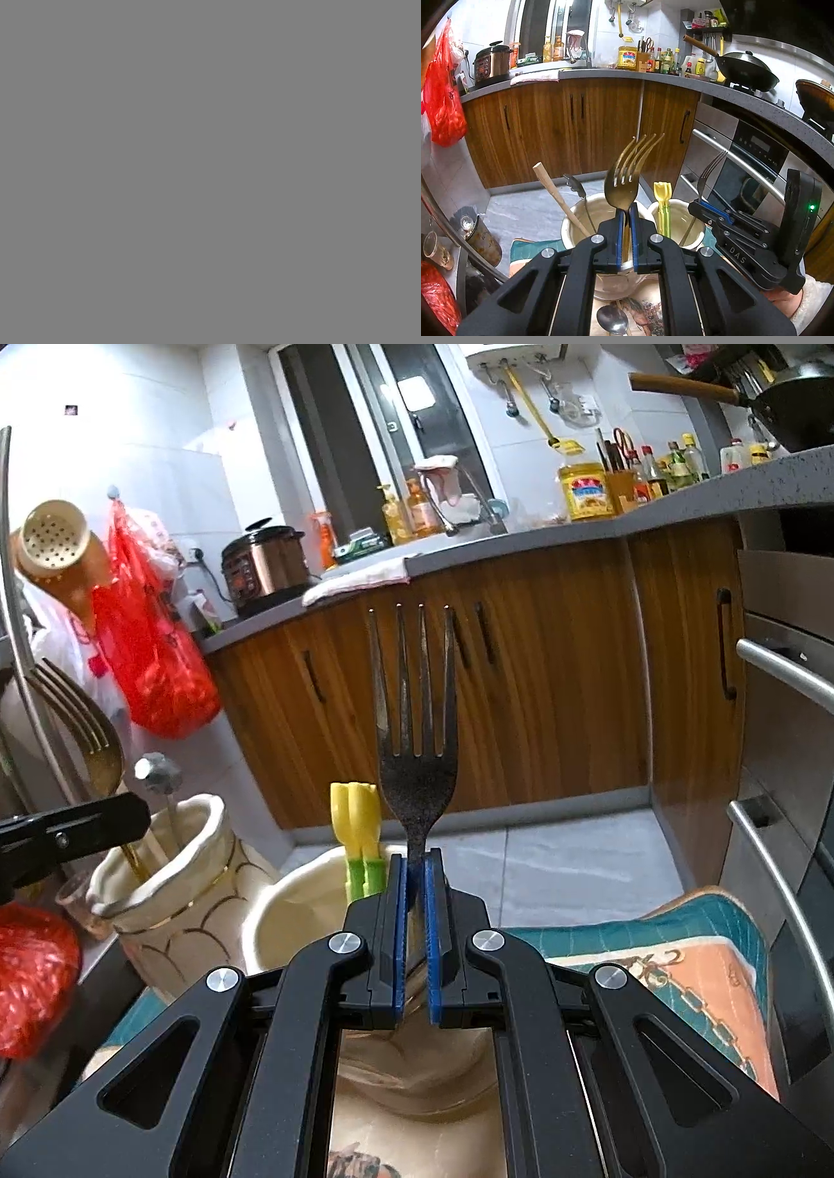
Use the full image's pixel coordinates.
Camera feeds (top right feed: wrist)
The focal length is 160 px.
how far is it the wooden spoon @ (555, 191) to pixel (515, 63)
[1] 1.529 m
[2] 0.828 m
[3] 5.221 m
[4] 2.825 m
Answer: 1
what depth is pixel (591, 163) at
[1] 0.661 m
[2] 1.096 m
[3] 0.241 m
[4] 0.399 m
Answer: 2
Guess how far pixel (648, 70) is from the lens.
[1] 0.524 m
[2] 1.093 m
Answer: 2
